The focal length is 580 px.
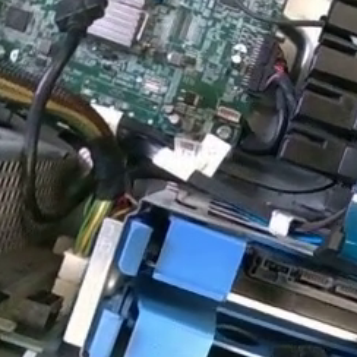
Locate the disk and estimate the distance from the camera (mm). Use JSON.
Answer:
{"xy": [320, 289], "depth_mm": 195}

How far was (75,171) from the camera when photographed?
0.34 meters

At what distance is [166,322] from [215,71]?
0.18 metres

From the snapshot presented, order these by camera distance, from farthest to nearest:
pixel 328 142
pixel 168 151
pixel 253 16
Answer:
pixel 253 16, pixel 168 151, pixel 328 142

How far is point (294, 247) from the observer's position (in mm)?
201

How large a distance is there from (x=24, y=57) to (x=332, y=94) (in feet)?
0.58

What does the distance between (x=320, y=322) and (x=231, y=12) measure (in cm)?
19.7

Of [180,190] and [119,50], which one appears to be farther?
[119,50]

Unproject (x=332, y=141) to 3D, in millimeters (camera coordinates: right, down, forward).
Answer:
(69, -17, 250)

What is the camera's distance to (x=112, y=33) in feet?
1.06

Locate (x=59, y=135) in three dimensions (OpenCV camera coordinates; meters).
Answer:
(-0.067, -0.024, 0.343)

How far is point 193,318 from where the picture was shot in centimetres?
20.5

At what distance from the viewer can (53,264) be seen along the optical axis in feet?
0.93

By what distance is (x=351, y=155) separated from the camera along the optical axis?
0.811 ft

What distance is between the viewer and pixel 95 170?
26.6cm

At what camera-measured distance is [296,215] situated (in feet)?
0.82

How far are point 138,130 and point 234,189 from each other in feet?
0.18

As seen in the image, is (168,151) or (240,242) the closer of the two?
(240,242)
